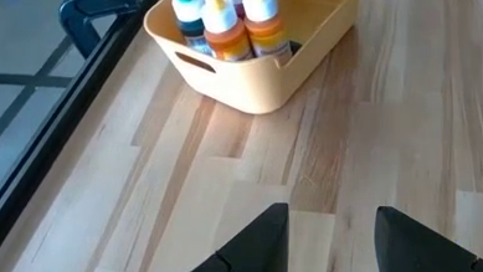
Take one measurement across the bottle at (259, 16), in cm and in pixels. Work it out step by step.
True size: about 2.8 cm
Endpoints: (245, 21), (277, 11)
Size in pixels = sqrt((277 - 245)^2 + (21 - 11)^2) = 34 px
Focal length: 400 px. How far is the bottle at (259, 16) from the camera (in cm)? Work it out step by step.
Distance from the camera = focal length * true size / size in pixels = 400 * 2.8 / 34 = 32.9 cm
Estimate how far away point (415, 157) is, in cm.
33.1
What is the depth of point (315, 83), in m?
0.397
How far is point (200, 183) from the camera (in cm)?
34.6
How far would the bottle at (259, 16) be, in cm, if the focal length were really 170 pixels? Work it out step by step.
Distance from the camera = focal length * true size / size in pixels = 170 * 2.8 / 34 = 14.0 cm
